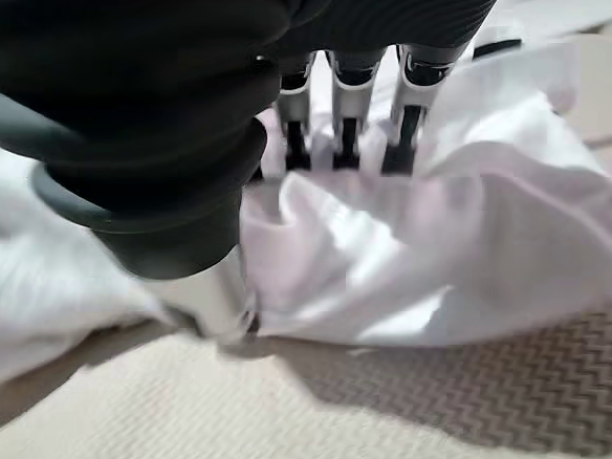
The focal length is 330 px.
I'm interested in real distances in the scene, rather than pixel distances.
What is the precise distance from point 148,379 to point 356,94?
131mm

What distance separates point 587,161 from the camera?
12.8cm

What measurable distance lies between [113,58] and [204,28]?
0.54 inches

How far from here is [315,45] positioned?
0.096m

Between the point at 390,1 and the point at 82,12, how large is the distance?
0.070 m

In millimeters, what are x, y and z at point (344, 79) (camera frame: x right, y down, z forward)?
(15, -59, 132)

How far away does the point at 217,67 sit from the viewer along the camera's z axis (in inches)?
2.23

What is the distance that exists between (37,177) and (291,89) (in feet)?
0.310

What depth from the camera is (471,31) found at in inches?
3.85

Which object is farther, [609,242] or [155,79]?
[609,242]

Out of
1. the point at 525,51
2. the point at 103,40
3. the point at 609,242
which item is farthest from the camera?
the point at 525,51

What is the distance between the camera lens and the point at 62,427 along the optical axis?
0.106 m

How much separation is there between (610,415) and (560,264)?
39 millimetres

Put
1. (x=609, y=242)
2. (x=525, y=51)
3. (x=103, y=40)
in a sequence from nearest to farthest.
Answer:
(x=103, y=40) < (x=609, y=242) < (x=525, y=51)

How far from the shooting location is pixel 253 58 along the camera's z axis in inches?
2.45

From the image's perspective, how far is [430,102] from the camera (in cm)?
12.3

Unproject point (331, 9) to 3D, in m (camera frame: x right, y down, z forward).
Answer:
(0.007, -0.055, 0.085)

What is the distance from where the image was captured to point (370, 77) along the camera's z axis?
0.133 meters

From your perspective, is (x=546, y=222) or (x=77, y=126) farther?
(x=546, y=222)

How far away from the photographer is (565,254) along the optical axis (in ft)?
0.316

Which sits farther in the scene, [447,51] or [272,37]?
[447,51]

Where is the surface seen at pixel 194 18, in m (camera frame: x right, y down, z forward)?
(-0.016, -0.030, 0.048)

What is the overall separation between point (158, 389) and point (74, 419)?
32 mm
